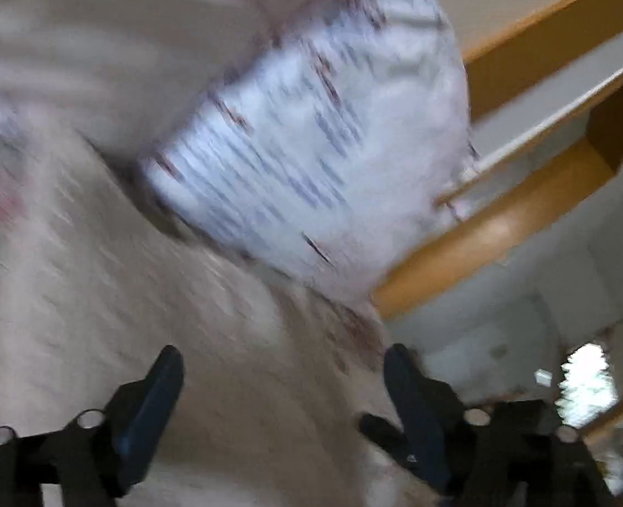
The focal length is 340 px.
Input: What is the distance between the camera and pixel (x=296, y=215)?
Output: 13.1 inches, roughly.
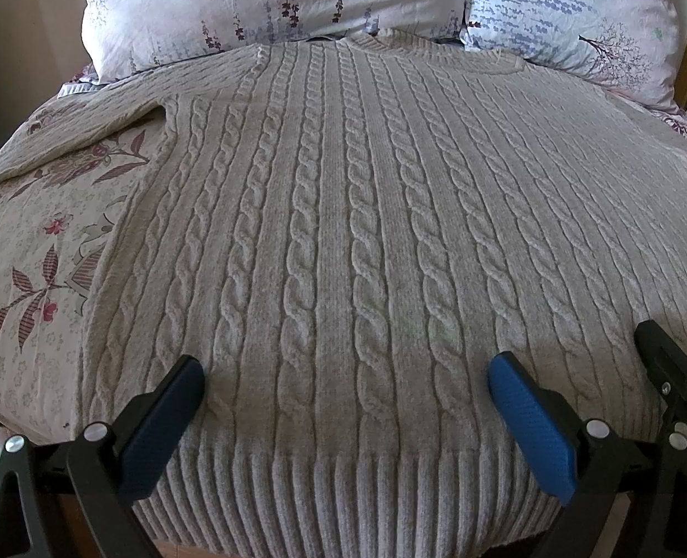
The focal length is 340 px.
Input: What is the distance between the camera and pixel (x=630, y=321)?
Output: 4.5 inches, roughly.
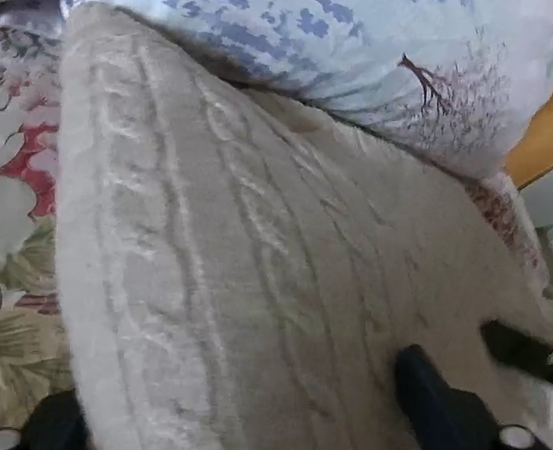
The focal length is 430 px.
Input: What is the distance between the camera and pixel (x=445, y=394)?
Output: 3.6 inches, roughly.
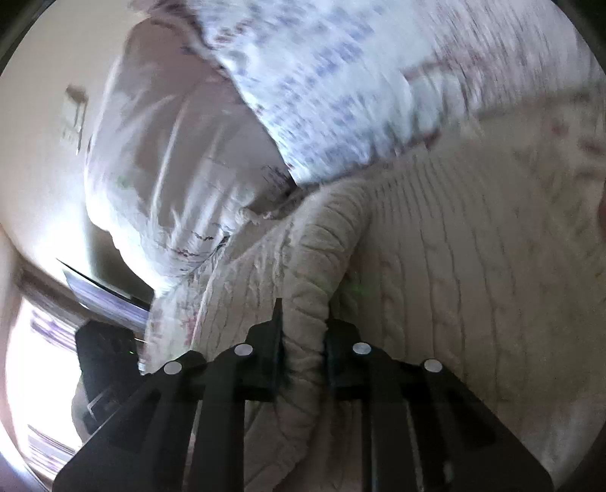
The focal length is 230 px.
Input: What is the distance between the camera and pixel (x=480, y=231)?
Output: 3.8 inches, roughly.
